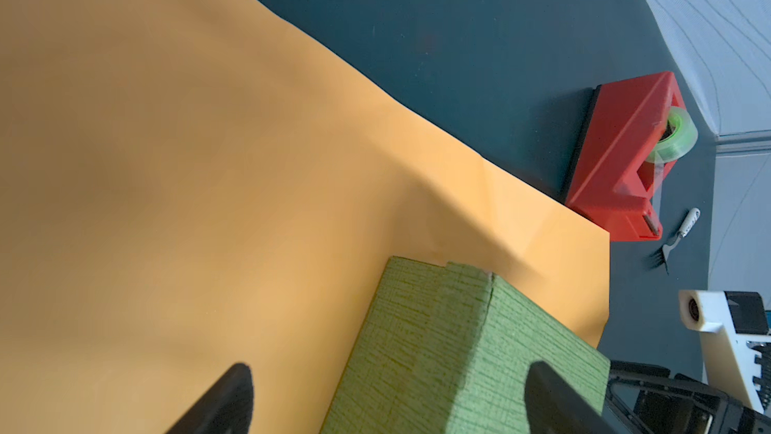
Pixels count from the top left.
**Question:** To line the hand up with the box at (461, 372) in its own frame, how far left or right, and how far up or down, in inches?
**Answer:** 1.2 in to the right / 1.6 in down

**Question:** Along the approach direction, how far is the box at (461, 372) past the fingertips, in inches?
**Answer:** 1.4 in

